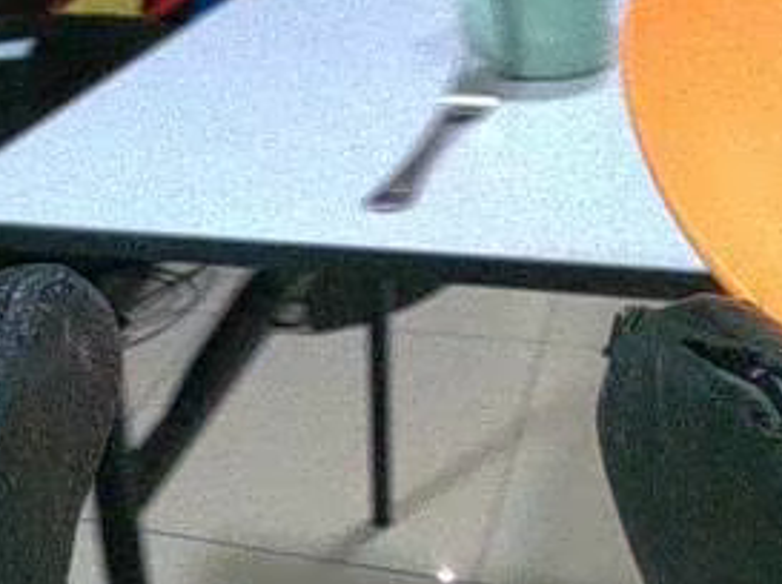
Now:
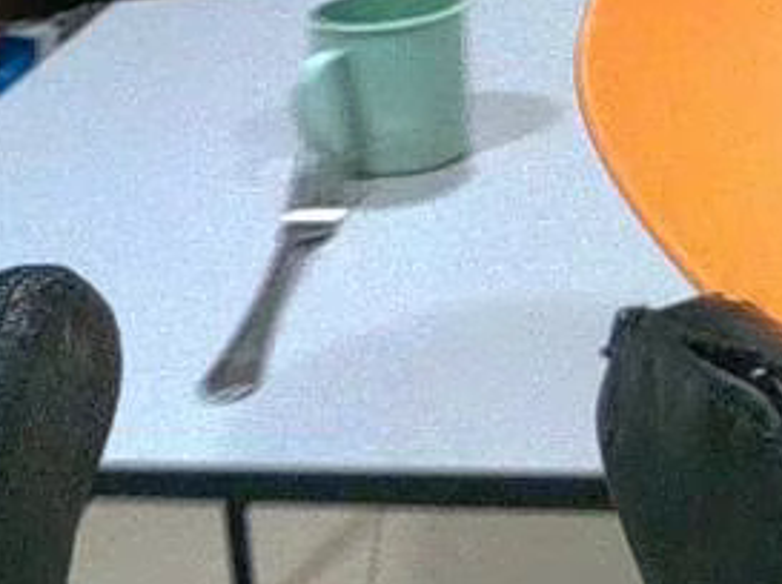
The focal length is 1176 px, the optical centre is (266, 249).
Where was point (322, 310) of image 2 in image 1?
[459, 171]
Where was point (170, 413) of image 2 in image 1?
[330, 229]
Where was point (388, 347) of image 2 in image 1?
[508, 198]
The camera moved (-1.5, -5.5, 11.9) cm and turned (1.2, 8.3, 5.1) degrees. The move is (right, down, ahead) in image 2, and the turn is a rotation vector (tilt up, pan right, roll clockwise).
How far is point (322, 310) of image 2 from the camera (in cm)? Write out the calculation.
Match in image 1: (459, 171)
Lens distortion: small
With the camera's turn undone = (459, 171) rotated by (-1.2, -8.3, -5.1) degrees = (281, 187)
Parallax in y = 187 - 310 = -123 px
Pixels from centre = 187 - 249 = -62 px
Depth = (focal length * move down - pixels from centre * move ahead) / parallax = (1176 * (-5.5) - (-62) * 11.9) / (-123) = (-6468 - (-737.8)) / (-123) = -5730.2 / (-123) = 46.6 cm
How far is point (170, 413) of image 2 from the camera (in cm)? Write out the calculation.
Match in image 1: (330, 229)
Lens distortion: small
With the camera's turn undone = (330, 229) rotated by (-1.2, -8.3, -5.1) degrees = (159, 256)
Parallax in y = 256 - 413 = -157 px
Pixels from centre = 256 - 249 = 7 px
Depth = (focal length * move down - pixels from centre * move ahead) / parallax = (1176 * (-5.5) - 7 * 11.9) / (-157) = (-6468 - 83.3) / (-157) = -6551.3 / (-157) = 41.7 cm
